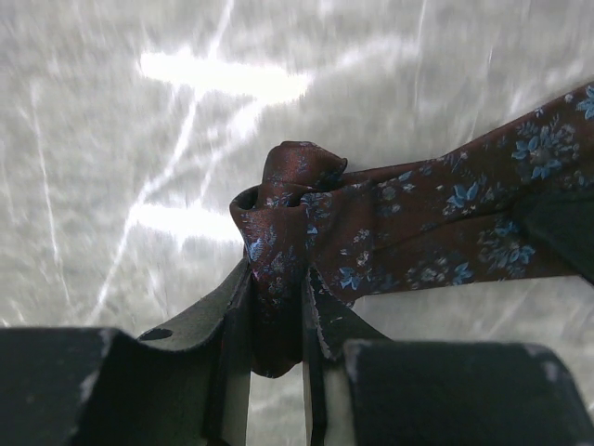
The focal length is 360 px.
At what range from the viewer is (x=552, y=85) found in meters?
0.174

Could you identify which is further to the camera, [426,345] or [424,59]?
[424,59]

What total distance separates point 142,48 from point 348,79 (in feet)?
0.341

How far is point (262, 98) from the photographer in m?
0.183

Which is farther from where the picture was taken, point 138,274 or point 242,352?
point 138,274

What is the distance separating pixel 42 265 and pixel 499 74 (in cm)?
26.9

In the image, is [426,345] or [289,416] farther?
[289,416]

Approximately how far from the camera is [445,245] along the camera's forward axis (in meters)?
0.185

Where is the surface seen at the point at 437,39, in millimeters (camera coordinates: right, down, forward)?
(68, -89, 172)

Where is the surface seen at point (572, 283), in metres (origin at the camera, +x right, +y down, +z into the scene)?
(0.151, 0.032, 0.197)

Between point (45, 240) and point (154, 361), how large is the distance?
20.6 centimetres

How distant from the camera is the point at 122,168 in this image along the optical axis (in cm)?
19.5

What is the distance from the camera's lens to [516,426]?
0.096ft

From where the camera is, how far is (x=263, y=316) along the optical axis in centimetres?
13.1

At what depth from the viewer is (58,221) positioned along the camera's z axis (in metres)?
0.204

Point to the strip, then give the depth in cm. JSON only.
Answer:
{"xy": [445, 213], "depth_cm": 18.1}

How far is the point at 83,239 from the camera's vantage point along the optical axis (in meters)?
0.206

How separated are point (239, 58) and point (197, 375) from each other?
159 millimetres
